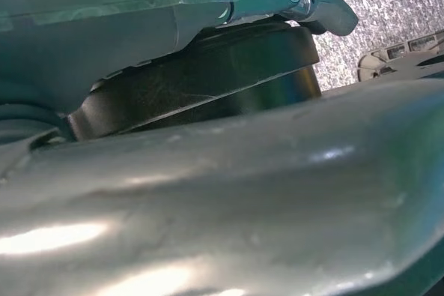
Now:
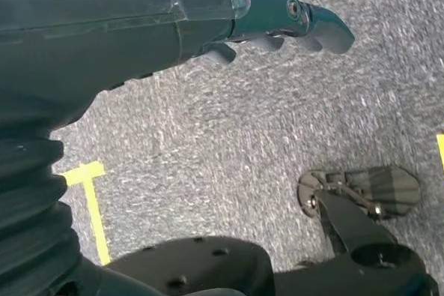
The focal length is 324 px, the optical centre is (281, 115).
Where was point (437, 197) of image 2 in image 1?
out of view
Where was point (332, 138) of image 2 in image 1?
[389, 9]
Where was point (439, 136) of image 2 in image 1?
out of view
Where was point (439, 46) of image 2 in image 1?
out of view
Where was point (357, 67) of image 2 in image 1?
out of view
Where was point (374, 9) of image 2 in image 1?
out of view
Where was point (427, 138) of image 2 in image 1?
out of view
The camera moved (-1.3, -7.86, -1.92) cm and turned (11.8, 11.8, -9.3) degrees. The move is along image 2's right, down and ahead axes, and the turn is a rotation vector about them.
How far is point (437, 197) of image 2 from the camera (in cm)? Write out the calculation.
In image 1: out of view, so can't triangulate
Depth by eye: about 51.7 cm
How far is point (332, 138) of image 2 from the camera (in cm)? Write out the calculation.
In image 1: (389, 9)
Lens distortion: small
Corrected for the turn = (389, 9) rotated by (-11.8, -11.8, 9.3) degrees = (325, 94)
Shift in y = 94 - 138 = -44 px
Pixels from centre = 94 - 115 = -21 px
Depth = (focal length * move down - pixels from centre * move ahead) / shift = (324 * (-7.86) - (-21) * (-1.92)) / (-44) = (-2546.64 - 40.32) / (-44) = -2586.96 / (-44) = 58.8 cm
